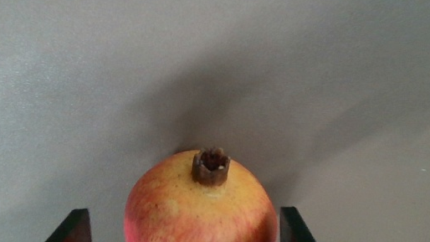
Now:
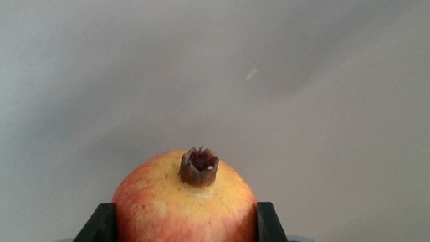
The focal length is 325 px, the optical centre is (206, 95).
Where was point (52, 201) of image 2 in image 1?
[75, 188]
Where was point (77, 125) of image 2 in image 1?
[126, 38]
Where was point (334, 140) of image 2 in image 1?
out of view
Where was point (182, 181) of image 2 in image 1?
moved
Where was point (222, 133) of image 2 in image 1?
[393, 64]
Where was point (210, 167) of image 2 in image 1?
moved
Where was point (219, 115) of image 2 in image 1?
[393, 26]
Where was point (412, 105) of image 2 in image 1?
out of view
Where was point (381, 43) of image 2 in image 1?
out of view
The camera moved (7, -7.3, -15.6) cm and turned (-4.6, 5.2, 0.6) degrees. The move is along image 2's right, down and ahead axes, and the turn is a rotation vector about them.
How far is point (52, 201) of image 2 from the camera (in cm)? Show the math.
In image 1: (75, 188)
Lens distortion: small
Without the rotation = (75, 188) rotated by (4.6, -5.2, -0.6) degrees = (43, 165)
Disparity in y = 165 - 201 = -36 px
Pixels from centre = 165 - 95 = 70 px
Depth = (focal length * move down - pixels from centre * move ahead) / disparity = (325 * (-7.3) - 70 * (-15.6)) / (-36) = (-2372.5 - (-1092)) / (-36) = -1280.5 / (-36) = 35.6 cm
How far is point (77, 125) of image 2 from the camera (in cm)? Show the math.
In image 1: (126, 38)
Lens distortion: small
Without the rotation = (126, 38) rotated by (4.6, -5.2, -0.6) degrees = (91, 10)
Disparity in y = 10 - 125 = -115 px
Pixels from centre = 10 - 95 = -85 px
Depth = (focal length * move down - pixels from centre * move ahead) / disparity = (325 * (-7.3) - (-85) * (-15.6)) / (-115) = (-2372.5 - 1326) / (-115) = -3698.5 / (-115) = 32.2 cm
